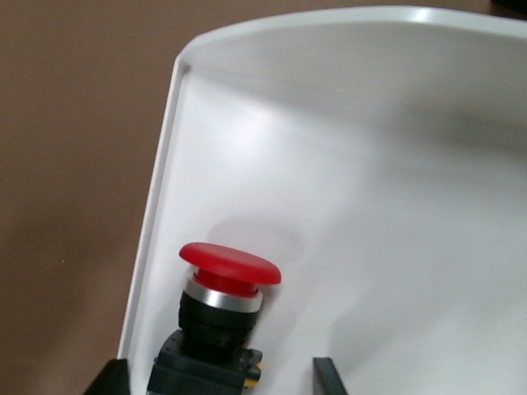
Operator: For pointing straight at the red-capped button, is the needed shift up or down in the camera frame?
Robot: Up.
Operator: The red-capped button — depth?
Robot: 14.1 cm.
